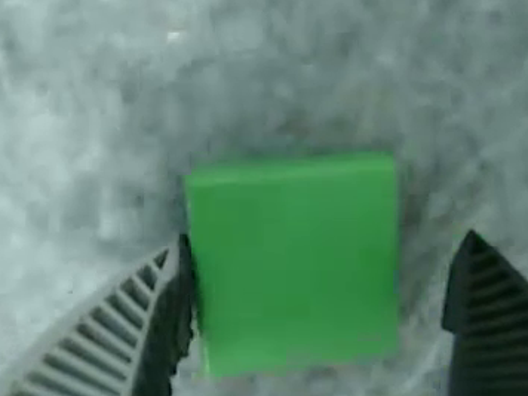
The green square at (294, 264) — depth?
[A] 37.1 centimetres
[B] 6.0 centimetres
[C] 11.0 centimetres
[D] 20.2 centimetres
C

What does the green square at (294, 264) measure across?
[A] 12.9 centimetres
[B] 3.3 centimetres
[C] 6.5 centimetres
B

